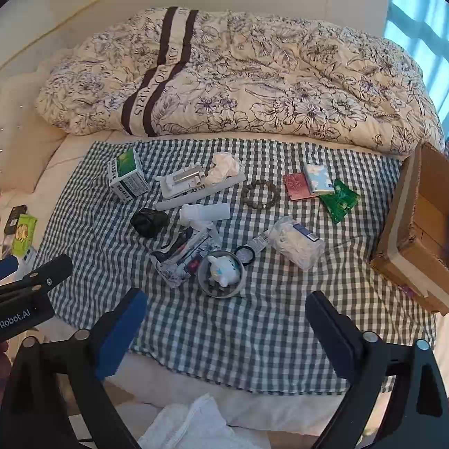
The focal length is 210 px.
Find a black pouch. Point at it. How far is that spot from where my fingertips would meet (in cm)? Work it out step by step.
Where the fingertips would meet: pixel (228, 290), depth: about 12.9 cm
Black pouch: pixel (149, 221), depth: about 41.7 cm
Ahead = object depth - fingertip depth = 41.7 - 12.9 = 28.8 cm
Right of the fingertips: about -16.1 cm
Down from the fingertips: about -5.6 cm
Distance = sqrt(ahead^2 + right^2 + down^2) = sqrt(28.8^2 + (-16.1)^2 + (-5.6)^2) = 33.5 cm
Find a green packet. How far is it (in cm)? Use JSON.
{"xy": [341, 200], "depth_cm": 40.6}
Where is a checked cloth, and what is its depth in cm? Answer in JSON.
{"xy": [261, 328], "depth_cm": 35.0}
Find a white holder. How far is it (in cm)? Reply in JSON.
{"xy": [185, 182], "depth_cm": 48.8}
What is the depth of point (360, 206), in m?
0.394
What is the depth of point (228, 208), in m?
0.449
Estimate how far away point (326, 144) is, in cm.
47.3
